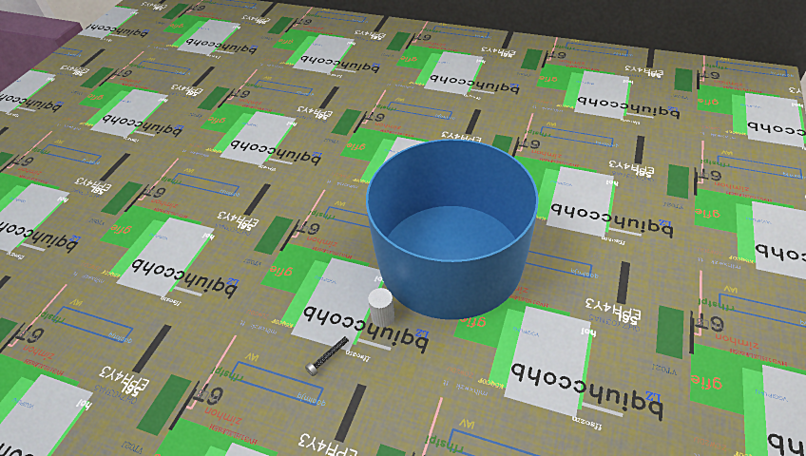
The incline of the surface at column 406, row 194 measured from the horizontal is 87°.
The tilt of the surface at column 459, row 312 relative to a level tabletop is 86°.
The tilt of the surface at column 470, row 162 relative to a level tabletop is 89°.
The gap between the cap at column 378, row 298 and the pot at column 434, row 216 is 9 millimetres.
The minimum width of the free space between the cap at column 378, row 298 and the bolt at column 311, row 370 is 29 millimetres.
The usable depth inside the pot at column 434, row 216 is 87 millimetres.
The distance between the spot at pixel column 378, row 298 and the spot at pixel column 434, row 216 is 135 millimetres.
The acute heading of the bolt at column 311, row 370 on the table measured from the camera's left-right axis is 46°.
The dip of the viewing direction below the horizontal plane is 48°.
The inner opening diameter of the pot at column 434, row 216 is 145 millimetres.
